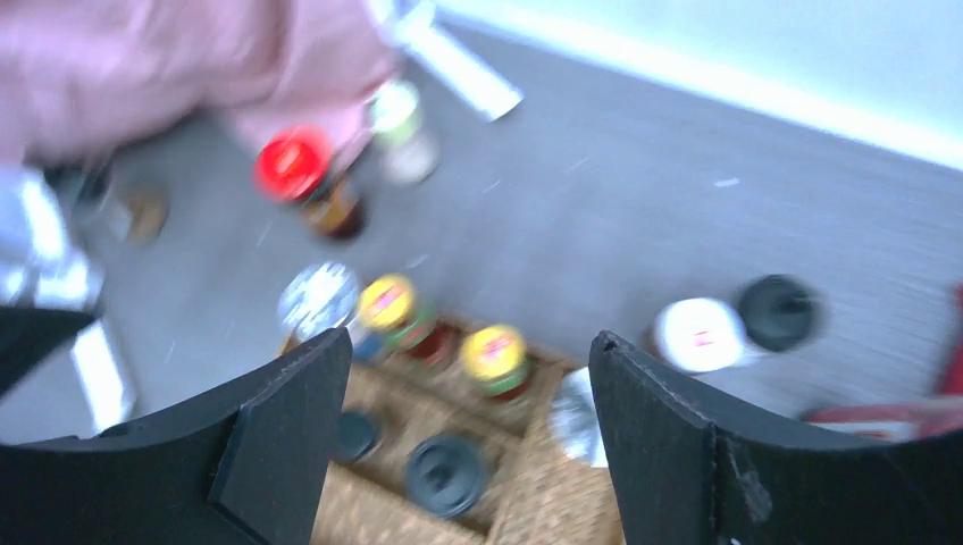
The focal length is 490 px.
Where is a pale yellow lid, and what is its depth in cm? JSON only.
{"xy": [493, 349], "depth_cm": 31.9}
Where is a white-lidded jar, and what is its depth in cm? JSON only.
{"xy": [405, 142], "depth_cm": 51.2}
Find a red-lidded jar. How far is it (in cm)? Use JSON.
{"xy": [302, 182], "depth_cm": 43.5}
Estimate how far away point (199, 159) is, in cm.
61.4
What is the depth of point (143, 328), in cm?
55.2
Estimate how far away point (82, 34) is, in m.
0.42
